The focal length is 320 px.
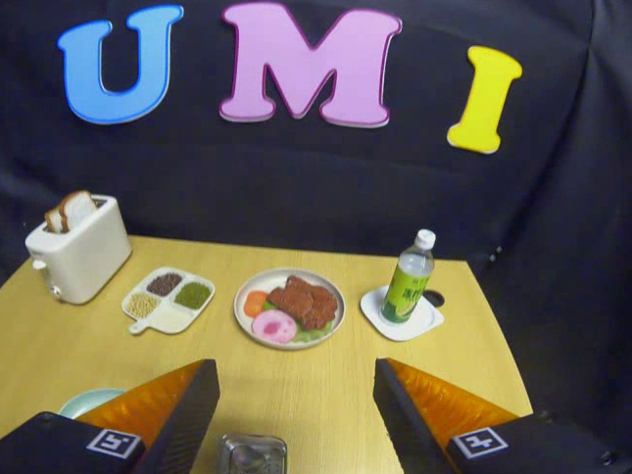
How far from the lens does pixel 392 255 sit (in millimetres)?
823

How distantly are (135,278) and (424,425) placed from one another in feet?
2.278

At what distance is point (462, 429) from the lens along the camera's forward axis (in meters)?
0.079

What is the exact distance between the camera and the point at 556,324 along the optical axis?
0.630 metres

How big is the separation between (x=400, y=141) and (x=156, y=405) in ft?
2.192

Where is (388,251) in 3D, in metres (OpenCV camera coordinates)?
(0.188, 0.042, 0.815)

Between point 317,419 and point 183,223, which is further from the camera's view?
point 183,223

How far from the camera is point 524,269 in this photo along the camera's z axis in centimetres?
75.6

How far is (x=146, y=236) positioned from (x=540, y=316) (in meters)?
1.104

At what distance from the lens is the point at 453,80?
0.547 meters

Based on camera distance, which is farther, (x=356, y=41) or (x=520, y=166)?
(x=520, y=166)

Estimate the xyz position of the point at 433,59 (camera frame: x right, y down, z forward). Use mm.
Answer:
(239, -409, 520)

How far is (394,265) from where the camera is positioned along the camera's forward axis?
71.7cm

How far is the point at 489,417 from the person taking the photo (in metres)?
0.082

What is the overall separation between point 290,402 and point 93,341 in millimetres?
376

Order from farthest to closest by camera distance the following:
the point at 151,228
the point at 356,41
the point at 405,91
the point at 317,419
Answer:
the point at 151,228, the point at 405,91, the point at 356,41, the point at 317,419

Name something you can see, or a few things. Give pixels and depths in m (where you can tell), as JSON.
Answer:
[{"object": "white toaster", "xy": [80, 249], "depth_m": 0.503}, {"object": "small wire cutlery holder", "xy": [248, 463]}, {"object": "pale green plate", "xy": [92, 402]}, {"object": "wooden table", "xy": [315, 407], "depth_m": 0.401}, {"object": "green bottle", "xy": [409, 278], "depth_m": 0.464}, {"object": "white coaster", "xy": [415, 326], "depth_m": 0.537}]

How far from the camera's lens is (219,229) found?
30.64 inches
